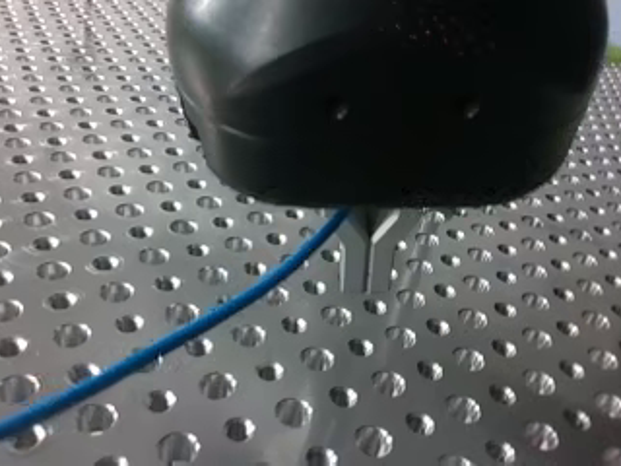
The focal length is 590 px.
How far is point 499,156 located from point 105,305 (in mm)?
116

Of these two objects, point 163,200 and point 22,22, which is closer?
point 163,200

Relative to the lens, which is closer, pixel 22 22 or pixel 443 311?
pixel 443 311

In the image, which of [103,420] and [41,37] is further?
[41,37]

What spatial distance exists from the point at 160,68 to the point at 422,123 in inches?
10.84

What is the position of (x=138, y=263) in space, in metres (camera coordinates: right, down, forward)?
(-0.052, 0.009, 0.180)

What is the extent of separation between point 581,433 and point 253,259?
10.7 centimetres

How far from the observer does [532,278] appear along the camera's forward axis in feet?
0.69

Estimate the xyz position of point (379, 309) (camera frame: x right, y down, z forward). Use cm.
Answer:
(2.2, 2.4, 18.3)

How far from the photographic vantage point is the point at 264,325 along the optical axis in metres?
0.17

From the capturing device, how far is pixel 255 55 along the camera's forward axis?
8.0 centimetres

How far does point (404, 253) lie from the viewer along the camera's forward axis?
0.21 m

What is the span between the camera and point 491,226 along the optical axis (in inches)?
9.35

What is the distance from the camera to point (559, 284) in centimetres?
20.9

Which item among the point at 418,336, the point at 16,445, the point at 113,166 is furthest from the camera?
the point at 113,166

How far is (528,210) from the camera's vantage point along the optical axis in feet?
0.84

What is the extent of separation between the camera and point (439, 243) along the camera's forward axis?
0.721 feet

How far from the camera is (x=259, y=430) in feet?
0.44

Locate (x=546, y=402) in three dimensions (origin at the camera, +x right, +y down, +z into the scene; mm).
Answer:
(64, 46, 157)

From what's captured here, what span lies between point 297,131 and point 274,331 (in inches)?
3.50

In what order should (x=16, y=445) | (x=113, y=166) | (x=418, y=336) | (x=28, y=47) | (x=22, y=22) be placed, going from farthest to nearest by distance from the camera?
(x=22, y=22) > (x=28, y=47) > (x=113, y=166) > (x=418, y=336) > (x=16, y=445)

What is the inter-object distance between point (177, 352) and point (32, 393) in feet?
0.11
